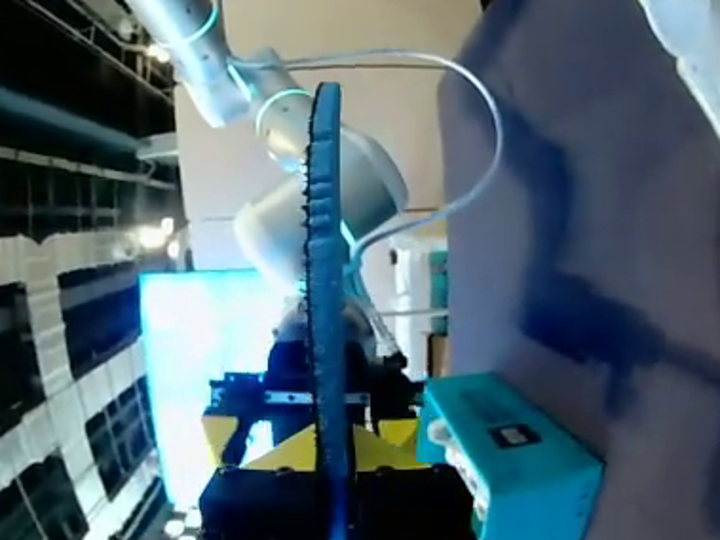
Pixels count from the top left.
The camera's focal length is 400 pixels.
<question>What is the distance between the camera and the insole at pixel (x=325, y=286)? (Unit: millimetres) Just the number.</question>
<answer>92</answer>
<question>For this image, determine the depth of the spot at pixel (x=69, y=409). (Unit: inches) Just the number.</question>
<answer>171.9</answer>
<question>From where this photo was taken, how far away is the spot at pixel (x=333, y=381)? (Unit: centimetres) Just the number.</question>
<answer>9.0</answer>
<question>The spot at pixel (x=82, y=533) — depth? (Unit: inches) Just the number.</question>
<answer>156.6</answer>
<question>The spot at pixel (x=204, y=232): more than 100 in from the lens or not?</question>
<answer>No</answer>
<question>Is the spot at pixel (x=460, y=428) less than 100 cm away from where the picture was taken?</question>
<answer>Yes</answer>
